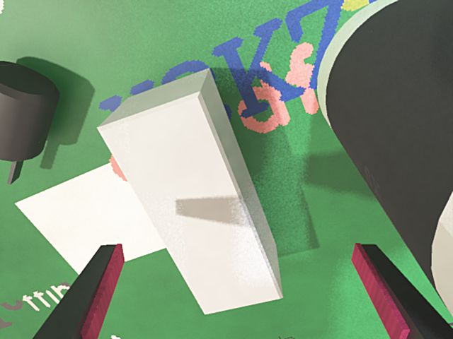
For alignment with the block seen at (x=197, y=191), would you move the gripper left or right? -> left
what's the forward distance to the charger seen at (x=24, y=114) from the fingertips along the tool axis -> about 3.9 cm
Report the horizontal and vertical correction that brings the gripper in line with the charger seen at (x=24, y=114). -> 7.3 cm left, then 2.9 cm up
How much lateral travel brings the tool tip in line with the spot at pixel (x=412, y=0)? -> 4.9 cm right
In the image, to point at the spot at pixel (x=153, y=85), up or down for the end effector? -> up
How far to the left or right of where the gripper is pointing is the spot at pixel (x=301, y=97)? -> 2.7 cm right
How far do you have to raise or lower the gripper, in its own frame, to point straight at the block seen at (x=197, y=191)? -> 0.7 cm up
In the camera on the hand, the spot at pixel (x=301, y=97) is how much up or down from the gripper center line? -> 3.0 cm up
